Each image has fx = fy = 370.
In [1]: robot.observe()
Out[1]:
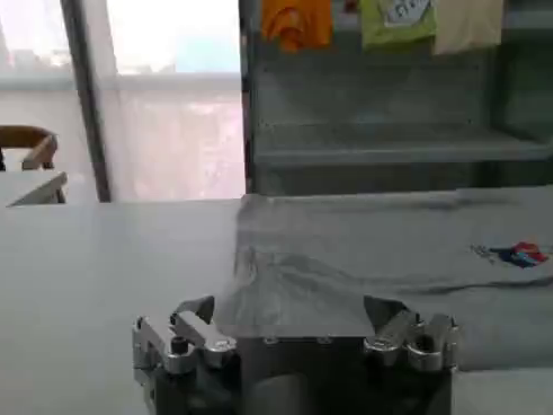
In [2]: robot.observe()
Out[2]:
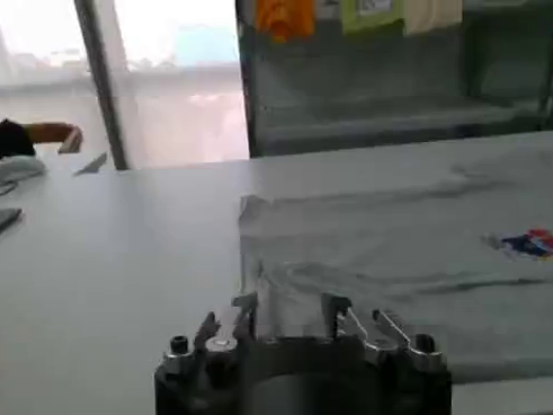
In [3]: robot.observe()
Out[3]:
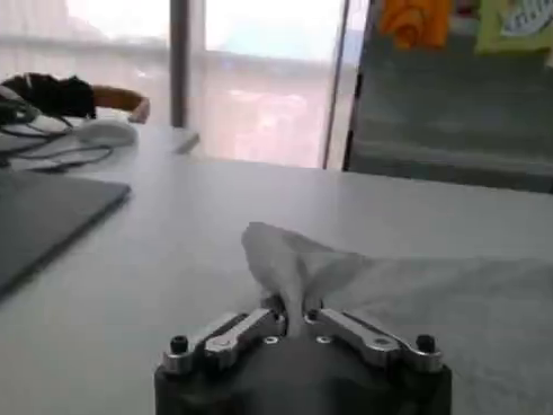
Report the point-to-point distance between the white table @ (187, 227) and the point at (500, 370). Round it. Approximately 28 centimeters.
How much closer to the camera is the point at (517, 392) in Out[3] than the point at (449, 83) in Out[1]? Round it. 119 centimeters.
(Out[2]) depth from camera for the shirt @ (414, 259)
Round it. Approximately 36 centimeters.
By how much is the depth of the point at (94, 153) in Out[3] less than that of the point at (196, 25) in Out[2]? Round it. 109 centimeters.
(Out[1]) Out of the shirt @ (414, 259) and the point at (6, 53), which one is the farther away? The point at (6, 53).
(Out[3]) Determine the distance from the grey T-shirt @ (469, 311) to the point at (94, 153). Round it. Approximately 54 centimeters.
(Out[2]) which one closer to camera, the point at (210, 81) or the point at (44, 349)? The point at (44, 349).
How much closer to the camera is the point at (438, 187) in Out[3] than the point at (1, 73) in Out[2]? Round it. 115 centimeters.
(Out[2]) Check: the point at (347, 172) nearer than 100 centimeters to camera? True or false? True.
